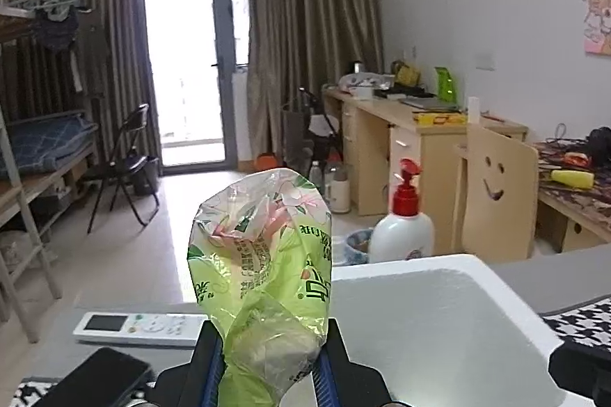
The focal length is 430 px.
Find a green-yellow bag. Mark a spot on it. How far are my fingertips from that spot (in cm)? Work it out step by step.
Where the fingertips would meet: pixel (267, 334), depth ≈ 13.1 cm
Green-yellow bag: pixel (258, 254), depth ≈ 12.5 cm
Ahead = object depth − fingertip depth = 12.5 − 13.1 = -0.6 cm
Right of the fingertips ≈ -0.2 cm
Down from the fingertips ≈ -2.6 cm
Distance = √(ahead² + right² + down²) = √((-0.6)² + (-0.2)² + (-2.6)²) = 2.7 cm
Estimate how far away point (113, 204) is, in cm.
315.1
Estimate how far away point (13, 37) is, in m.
2.752
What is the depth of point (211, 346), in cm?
10.4
